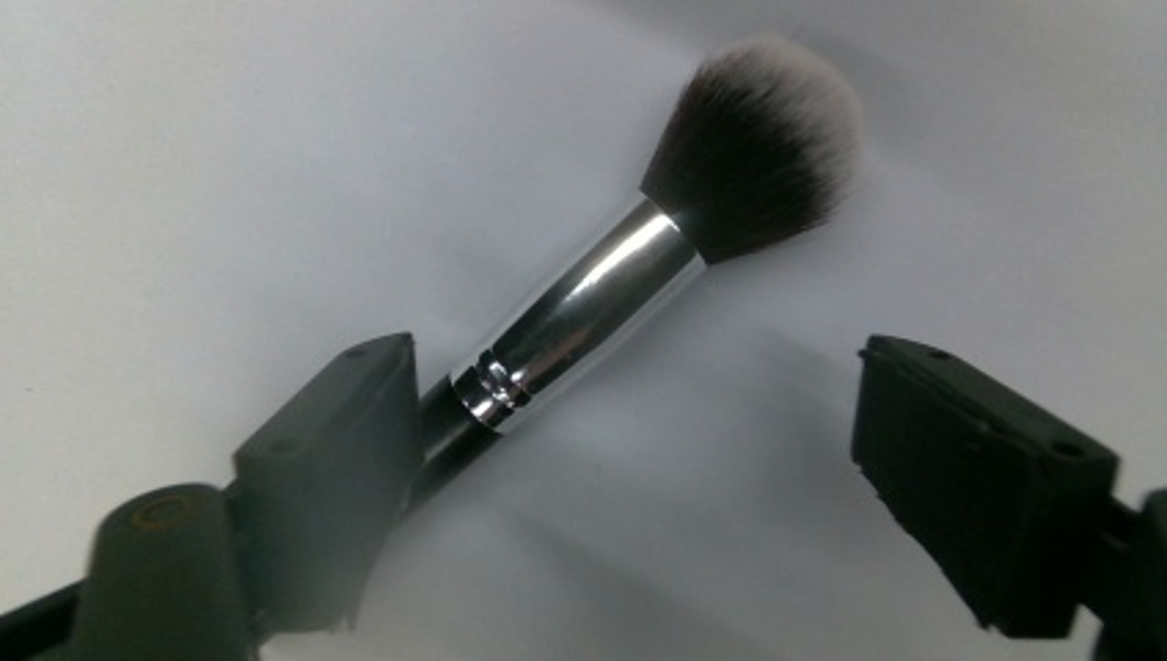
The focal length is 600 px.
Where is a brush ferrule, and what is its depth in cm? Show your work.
Position in the image: (637, 268)
Endpoints: (470, 409), (679, 230)
Size in the image = √((679 − 470)² + (409 − 230)²) = 275 px
Real size ≈ 5.1 cm
Depth = focal length × real size ÷ size in the image = 600 × 5.1 ÷ 275 = 11.1 cm
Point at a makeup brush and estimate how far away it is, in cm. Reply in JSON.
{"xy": [747, 174], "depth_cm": 9.9}
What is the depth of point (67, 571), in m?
0.14
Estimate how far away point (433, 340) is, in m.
0.13
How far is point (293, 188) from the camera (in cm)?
12.9
